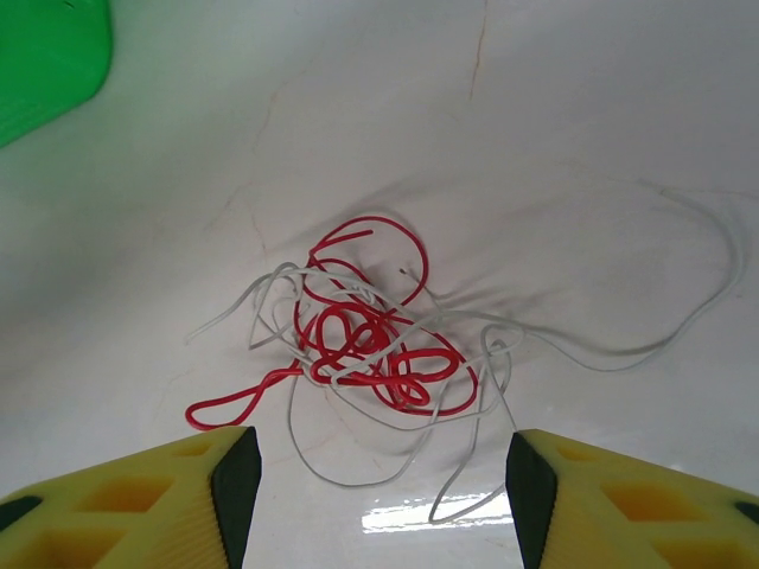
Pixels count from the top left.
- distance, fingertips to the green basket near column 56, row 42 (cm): 29
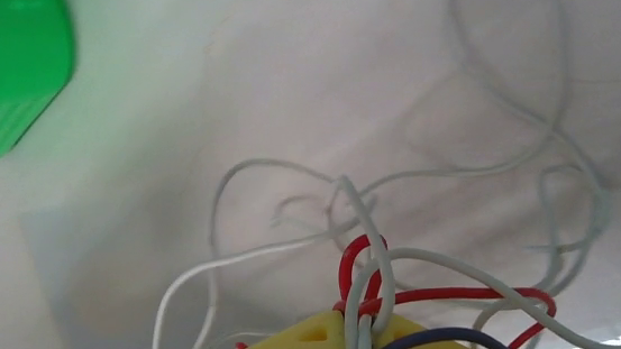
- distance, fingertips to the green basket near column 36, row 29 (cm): 28
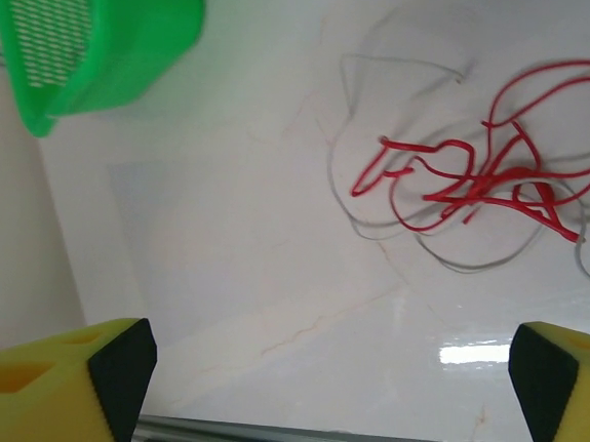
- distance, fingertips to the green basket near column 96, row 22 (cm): 26
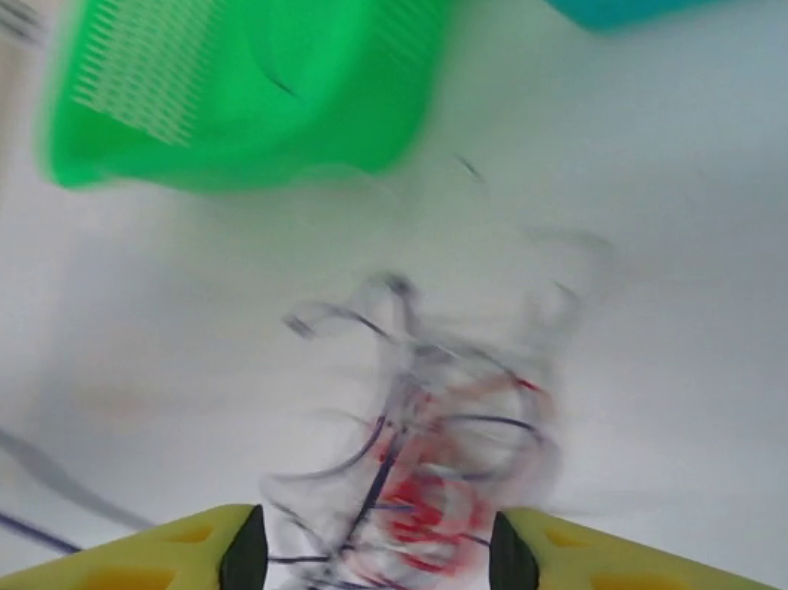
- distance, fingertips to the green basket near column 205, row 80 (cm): 41
